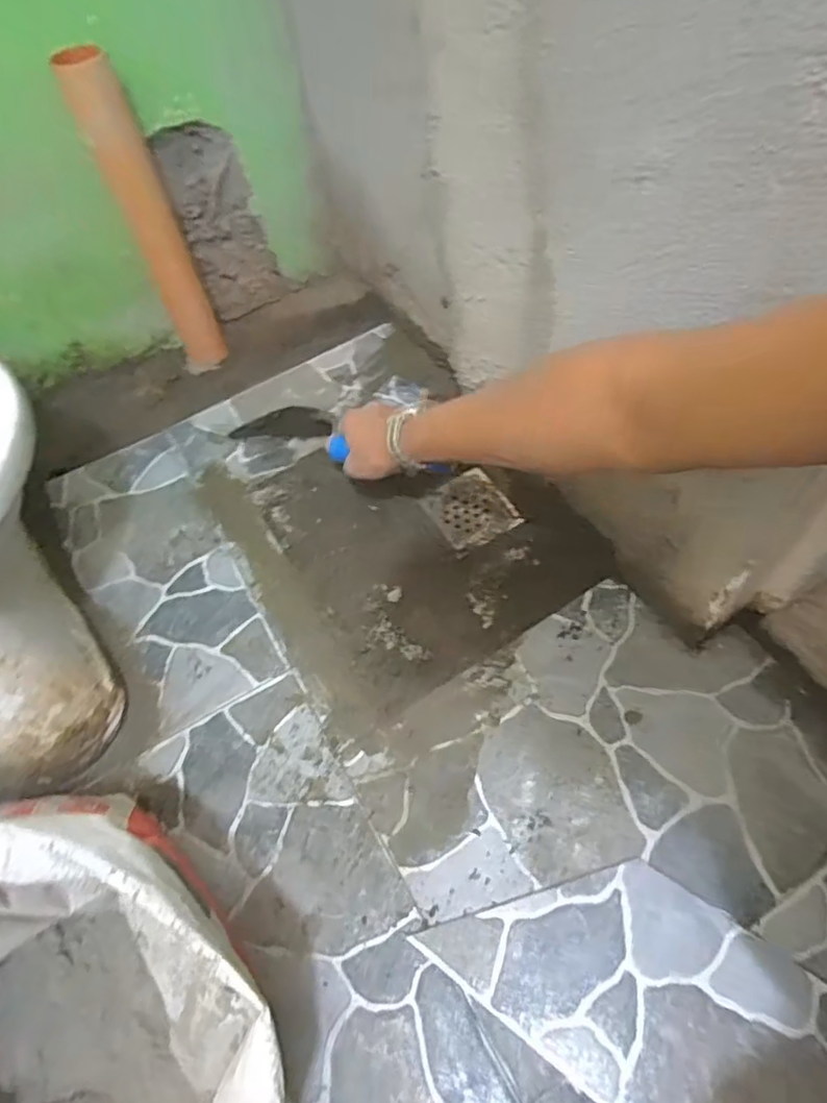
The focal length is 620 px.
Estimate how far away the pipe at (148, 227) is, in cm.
73.3
